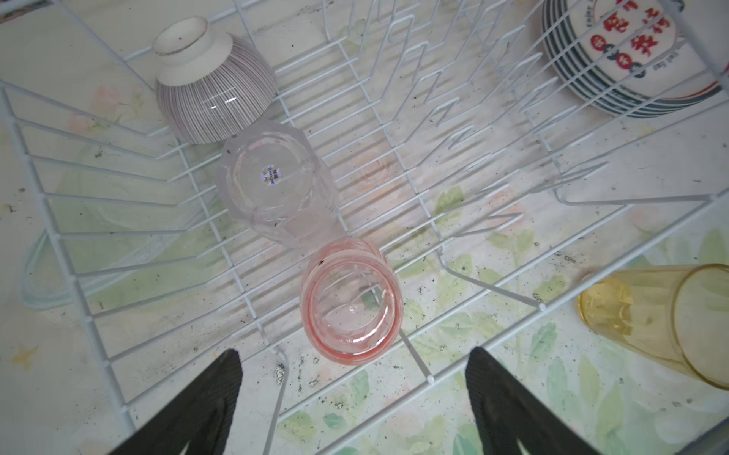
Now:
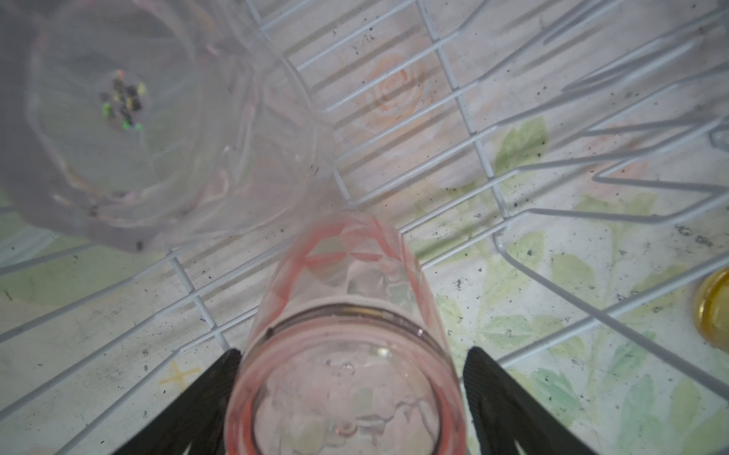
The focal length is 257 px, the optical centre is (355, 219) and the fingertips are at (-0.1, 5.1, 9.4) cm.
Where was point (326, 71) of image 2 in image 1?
[334, 160]
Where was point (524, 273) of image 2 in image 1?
[462, 280]
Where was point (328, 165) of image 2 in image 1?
[336, 211]
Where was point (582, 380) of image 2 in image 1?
[514, 362]
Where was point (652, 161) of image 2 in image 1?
[527, 210]
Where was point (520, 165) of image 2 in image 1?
[450, 213]
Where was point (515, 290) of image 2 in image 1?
[457, 294]
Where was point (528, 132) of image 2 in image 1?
[452, 194]
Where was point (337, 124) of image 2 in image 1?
[340, 189]
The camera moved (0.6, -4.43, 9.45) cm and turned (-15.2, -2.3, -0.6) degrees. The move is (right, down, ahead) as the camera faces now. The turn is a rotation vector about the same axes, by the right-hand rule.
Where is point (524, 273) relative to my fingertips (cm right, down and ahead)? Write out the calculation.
Match in image 1: (462, 280)
Lens distortion: small
Without the rotation = (462, 280) rotated by (15.2, 2.3, 0.6) degrees = (471, 212)
Shift in y = 212 - 273 = -61 px
Pixels from centre = 212 - 219 = -7 px
Depth = (focal length × move down - pixels from centre × move ahead) / shift = (257 × (-4.43) - (-7) × 9.45) / (-61) = (-1138.51 - (-66.15)) / (-61) = -1072.36 / (-61) = 17.6 cm
Right of the camera ≈ 11.7 cm
Down from the camera ≈ 3.5 cm
Offset = (right, down, depth) - fingertips = (11.7, 3.5, 17.6) - (-0.1, 5.1, 9.4) = (11.8, -1.6, 8.2) cm
Would the fingertips close on that exact spot? no
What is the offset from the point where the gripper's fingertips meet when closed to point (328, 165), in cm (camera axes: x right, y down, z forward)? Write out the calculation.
Match in image 1: (336, 211)
Lens distortion: small, but non-square pixels can throw off triangulation
Estimated depth ≈ 17.0 cm
Right of the camera ≈ -1.8 cm
Down from the camera ≈ -3.3 cm
Offset = (right, down, depth) - fingertips = (-1.8, -3.3, 17.0) - (-0.1, 5.1, 9.4) = (-1.7, -8.4, 7.6) cm
Would the fingertips close on that exact spot? no
